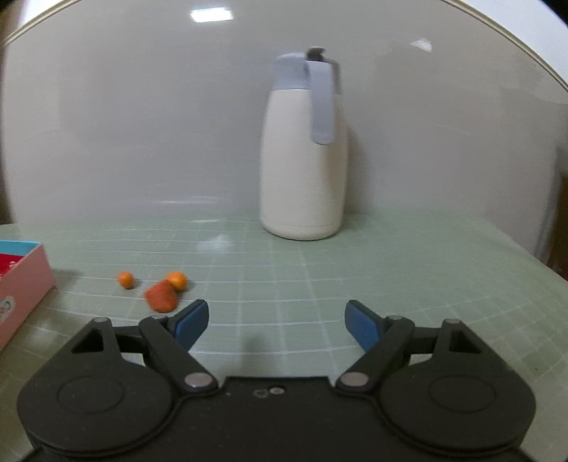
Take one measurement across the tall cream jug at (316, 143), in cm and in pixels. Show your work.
Physical size ~ 12.2 cm
Edge pixels: (260, 142), (348, 144)
Size in pixels = sqrt((348 - 260)**2 + (144 - 142)**2) = 88 px
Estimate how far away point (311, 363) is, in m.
0.18
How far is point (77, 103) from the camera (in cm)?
36.9
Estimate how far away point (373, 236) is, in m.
0.40
